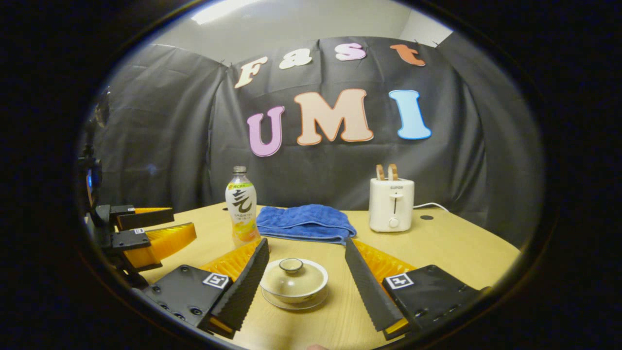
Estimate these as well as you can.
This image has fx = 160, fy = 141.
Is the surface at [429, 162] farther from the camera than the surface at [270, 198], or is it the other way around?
surface at [270, 198]

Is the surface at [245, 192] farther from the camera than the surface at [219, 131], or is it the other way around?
surface at [219, 131]

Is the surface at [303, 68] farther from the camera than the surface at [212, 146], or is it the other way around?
surface at [212, 146]

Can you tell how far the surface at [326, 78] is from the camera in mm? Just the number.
765

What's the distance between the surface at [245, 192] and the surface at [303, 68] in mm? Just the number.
990

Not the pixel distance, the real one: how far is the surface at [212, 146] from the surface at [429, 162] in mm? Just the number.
1466

